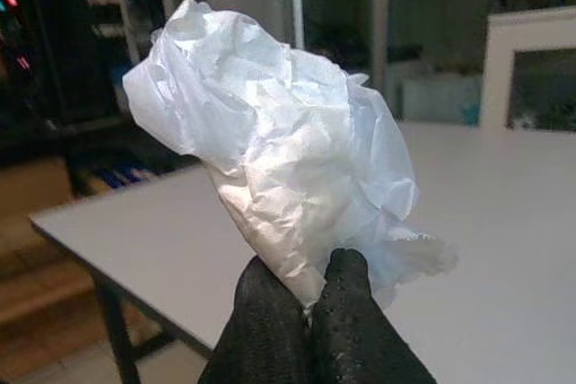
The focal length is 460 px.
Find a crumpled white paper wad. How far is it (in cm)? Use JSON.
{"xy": [278, 163], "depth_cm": 8.7}
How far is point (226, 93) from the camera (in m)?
0.09
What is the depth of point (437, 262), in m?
0.12
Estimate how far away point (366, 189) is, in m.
0.10
